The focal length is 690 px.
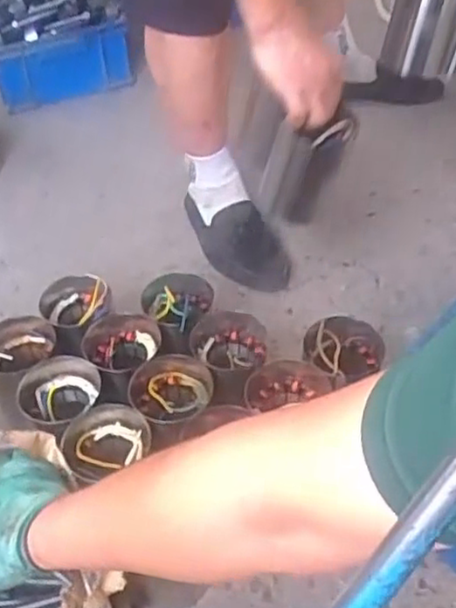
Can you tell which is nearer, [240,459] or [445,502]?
[445,502]

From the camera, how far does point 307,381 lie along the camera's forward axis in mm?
782

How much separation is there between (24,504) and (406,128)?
1016mm

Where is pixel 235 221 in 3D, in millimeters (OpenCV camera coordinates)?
(11, -125, 1042)

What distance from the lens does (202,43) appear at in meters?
0.864

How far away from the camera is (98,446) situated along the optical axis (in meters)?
0.736

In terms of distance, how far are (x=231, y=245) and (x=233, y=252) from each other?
0.038ft

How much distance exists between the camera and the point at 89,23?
143.3 cm

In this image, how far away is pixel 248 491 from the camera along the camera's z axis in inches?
15.80

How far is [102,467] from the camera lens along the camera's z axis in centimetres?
70.0

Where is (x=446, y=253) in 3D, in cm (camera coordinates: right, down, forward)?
(34.3, -8.0, 110.2)

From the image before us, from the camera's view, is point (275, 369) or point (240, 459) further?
point (275, 369)

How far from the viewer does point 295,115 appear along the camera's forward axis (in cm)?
74.0

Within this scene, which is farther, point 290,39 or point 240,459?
point 290,39

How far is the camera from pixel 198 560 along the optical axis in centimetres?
43.4

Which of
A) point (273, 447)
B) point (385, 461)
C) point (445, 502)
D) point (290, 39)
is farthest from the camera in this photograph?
point (290, 39)

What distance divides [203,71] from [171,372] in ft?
1.332

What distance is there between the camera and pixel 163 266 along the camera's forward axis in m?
1.106

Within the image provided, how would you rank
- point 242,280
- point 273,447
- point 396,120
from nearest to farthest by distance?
point 273,447
point 242,280
point 396,120

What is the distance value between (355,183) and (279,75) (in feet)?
1.624

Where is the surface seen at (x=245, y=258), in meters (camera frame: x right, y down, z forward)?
(0.026, -0.070, 1.042)

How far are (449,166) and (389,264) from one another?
10.04 inches

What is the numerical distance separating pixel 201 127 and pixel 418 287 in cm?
41.0
